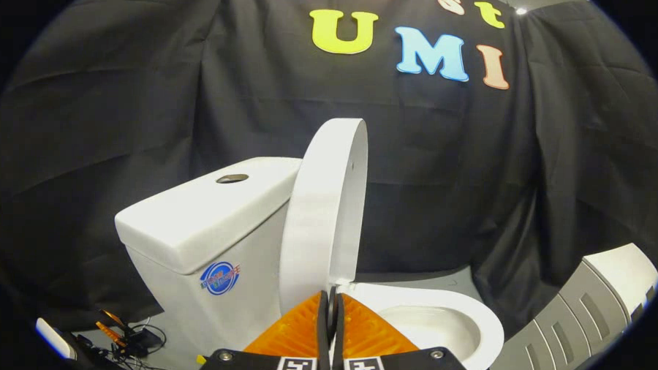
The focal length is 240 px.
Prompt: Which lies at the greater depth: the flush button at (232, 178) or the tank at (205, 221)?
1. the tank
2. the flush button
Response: 2

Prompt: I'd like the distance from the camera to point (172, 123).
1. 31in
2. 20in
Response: 1

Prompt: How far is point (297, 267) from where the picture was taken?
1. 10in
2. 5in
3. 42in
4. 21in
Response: 2

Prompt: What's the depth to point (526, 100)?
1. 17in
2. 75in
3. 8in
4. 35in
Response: 4

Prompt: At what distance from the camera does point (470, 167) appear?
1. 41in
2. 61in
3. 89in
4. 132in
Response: 1

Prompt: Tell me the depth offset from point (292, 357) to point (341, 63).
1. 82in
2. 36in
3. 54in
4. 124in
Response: 2

